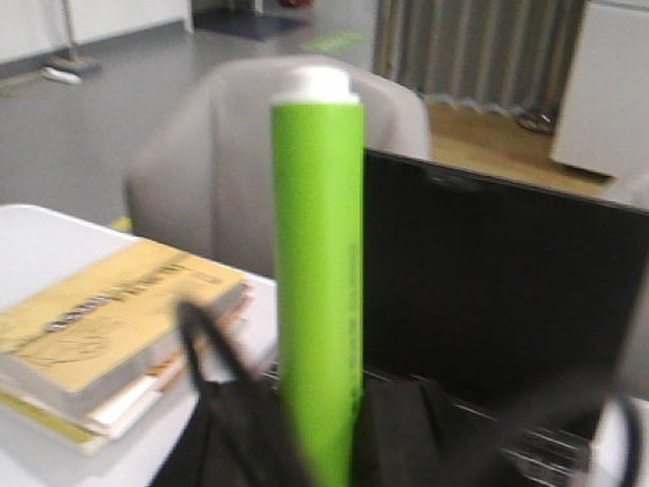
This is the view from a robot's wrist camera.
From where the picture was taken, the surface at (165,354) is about 56.5 cm away.
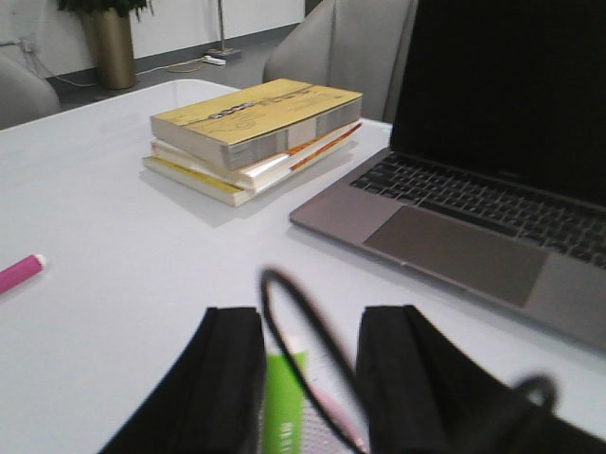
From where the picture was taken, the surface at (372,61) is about 95.2 cm away.
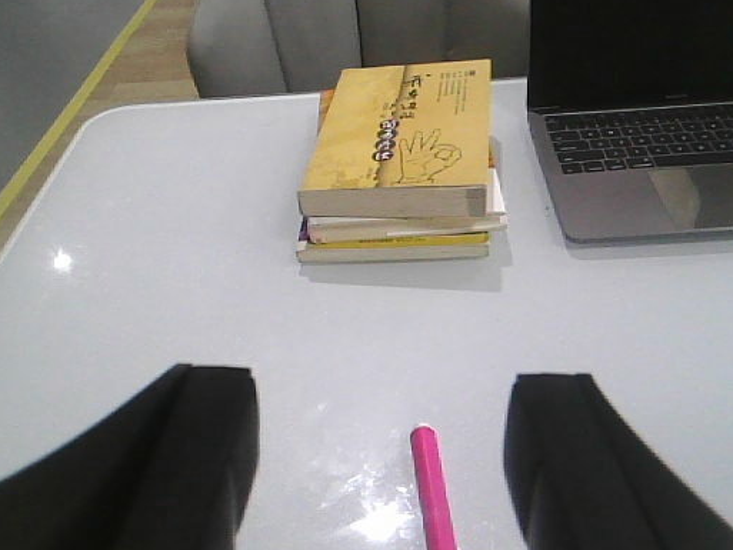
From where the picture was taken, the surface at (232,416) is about 10.1 cm away.
